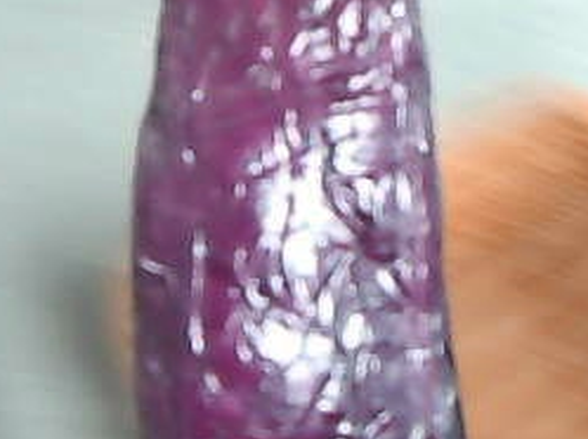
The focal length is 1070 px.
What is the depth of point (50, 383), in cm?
44.4
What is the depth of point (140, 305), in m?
0.110
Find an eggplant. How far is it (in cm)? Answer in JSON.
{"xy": [296, 376], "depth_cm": 10.7}
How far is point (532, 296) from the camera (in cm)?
50.8
